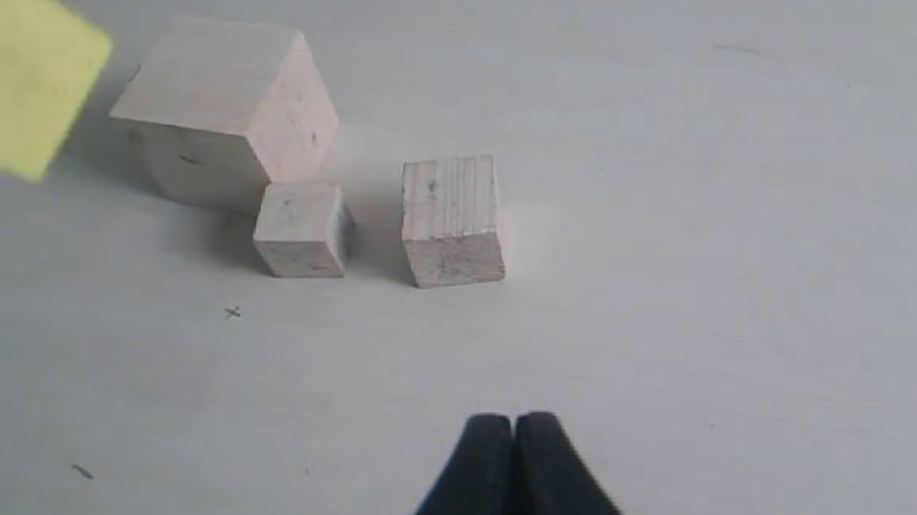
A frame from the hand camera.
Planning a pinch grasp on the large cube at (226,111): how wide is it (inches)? 4.3 inches
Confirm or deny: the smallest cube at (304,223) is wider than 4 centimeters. yes
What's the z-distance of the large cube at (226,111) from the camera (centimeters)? 40.6 centimeters
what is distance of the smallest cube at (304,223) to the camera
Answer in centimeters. 41.3 centimeters
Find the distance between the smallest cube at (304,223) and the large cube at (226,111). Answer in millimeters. 70 millimeters
